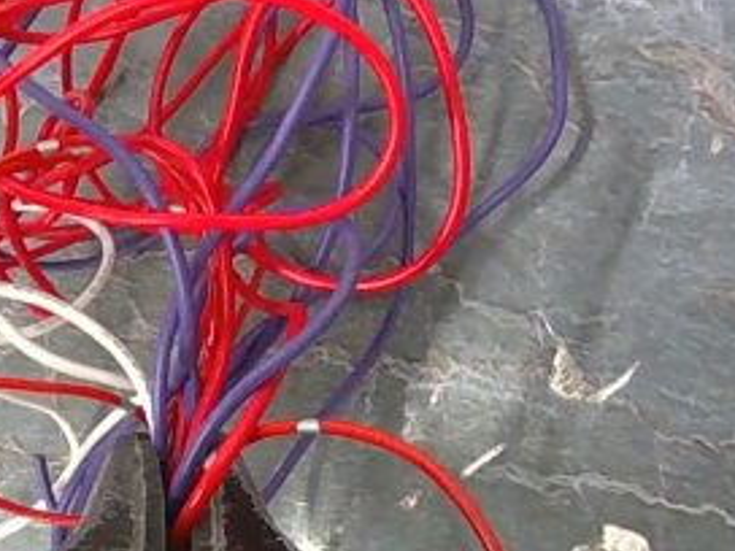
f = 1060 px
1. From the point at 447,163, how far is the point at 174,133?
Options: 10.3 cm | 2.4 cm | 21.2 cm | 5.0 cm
5.0 cm
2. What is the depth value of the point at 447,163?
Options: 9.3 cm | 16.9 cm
16.9 cm
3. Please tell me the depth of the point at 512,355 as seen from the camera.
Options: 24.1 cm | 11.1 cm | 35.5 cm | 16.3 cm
16.3 cm
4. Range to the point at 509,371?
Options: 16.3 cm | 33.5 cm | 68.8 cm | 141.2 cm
16.3 cm
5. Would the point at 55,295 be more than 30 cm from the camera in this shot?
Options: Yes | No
No
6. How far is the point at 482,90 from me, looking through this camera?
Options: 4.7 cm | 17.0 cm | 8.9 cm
17.0 cm
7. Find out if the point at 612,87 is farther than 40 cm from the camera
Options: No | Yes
No
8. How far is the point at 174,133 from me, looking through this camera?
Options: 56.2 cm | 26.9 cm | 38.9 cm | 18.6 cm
18.6 cm
